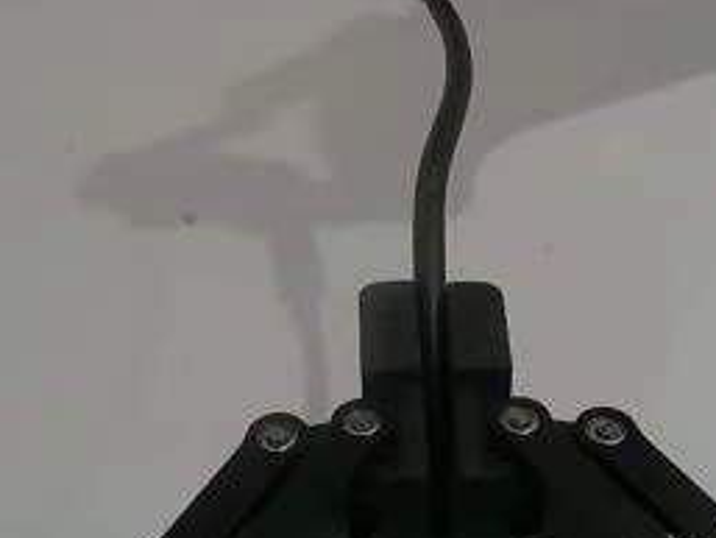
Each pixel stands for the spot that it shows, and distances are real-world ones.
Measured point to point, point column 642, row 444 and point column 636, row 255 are 0.17 m apart.
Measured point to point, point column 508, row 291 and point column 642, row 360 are 0.04 m apart.
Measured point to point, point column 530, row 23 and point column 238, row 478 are 0.27 m apart.
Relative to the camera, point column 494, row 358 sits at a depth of 0.16 m.
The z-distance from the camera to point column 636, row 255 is 0.31 m.
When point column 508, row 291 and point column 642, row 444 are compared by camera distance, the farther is point column 508, row 291.
